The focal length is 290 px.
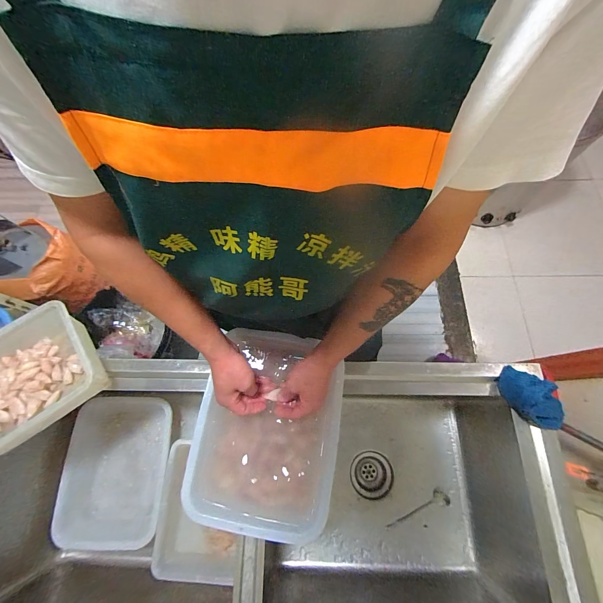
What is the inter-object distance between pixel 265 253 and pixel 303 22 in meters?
0.166

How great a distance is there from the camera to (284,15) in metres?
0.147

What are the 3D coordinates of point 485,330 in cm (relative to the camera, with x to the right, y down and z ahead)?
(89.3, 14.1, 139.9)

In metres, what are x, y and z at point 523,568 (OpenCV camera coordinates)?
(0.434, 0.522, 0.564)

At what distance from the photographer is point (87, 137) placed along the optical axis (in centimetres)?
21.0

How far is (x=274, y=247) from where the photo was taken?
27.2cm

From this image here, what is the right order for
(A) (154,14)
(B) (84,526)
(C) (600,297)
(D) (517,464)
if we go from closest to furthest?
(A) (154,14) < (D) (517,464) < (B) (84,526) < (C) (600,297)

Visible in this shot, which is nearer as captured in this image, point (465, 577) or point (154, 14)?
point (154, 14)

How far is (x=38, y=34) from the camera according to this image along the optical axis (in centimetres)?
15.5

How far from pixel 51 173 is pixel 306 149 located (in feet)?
0.786

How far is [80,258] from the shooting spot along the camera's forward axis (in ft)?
3.704

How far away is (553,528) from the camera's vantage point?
0.523 meters

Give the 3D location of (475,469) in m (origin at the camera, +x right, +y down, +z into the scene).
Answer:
(0.435, 0.422, 0.721)

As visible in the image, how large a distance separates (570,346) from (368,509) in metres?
1.463

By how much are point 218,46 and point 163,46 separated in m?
0.030

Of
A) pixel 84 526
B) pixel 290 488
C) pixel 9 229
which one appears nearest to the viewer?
pixel 290 488

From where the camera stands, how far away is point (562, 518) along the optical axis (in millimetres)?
525

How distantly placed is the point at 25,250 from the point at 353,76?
1.280 metres

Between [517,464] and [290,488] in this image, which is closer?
[290,488]

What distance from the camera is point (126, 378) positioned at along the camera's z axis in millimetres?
642

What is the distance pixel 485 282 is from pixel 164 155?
168.1 cm

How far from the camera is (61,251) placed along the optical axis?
1060mm

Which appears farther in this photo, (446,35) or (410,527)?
(410,527)
